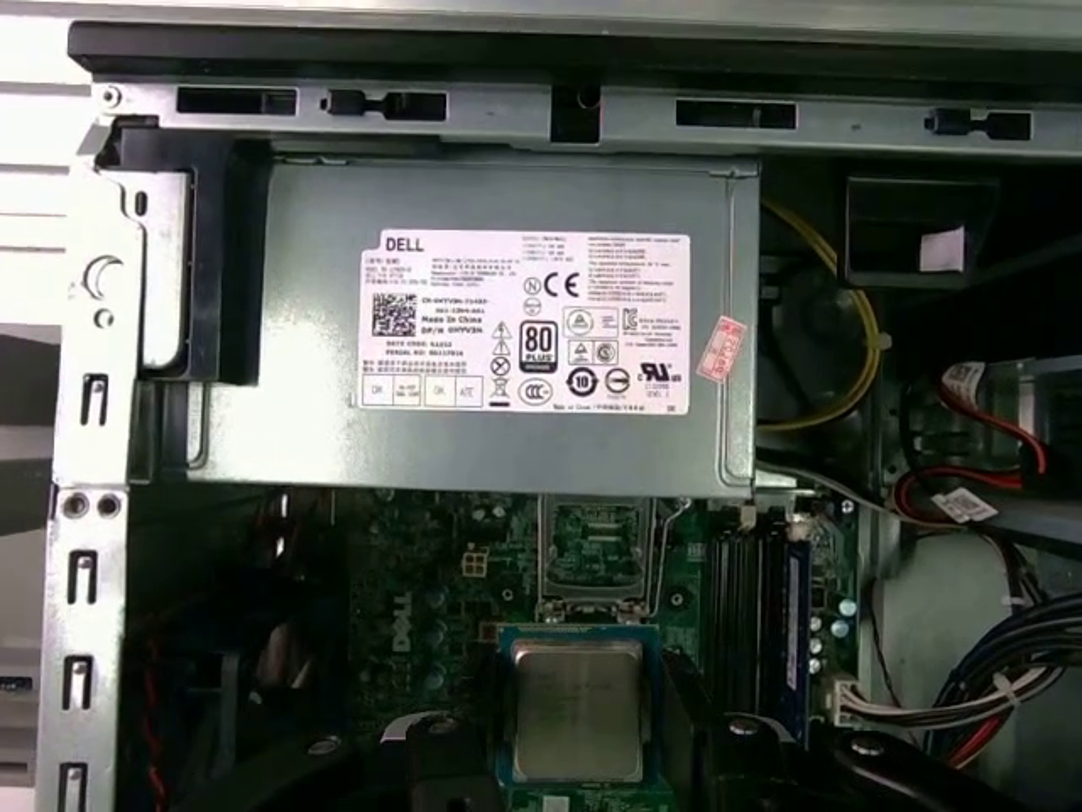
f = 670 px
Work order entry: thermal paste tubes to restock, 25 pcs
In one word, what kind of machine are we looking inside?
Computer
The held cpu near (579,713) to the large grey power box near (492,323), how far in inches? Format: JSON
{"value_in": 3.6}
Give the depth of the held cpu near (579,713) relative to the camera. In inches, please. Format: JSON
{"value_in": 6.0}
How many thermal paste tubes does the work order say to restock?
25 pcs
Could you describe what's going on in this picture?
A black gripper holds a square processor chip inside an open desktop computer, just below an open socket on a green circuit board. A big metal power supply with a white label spans the upper part of the case. Memory slots and bundles of coloured cables are on the right.
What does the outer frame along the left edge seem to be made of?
It seems to be made of bare, silvery metal.
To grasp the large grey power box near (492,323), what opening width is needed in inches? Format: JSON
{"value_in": 3.1}
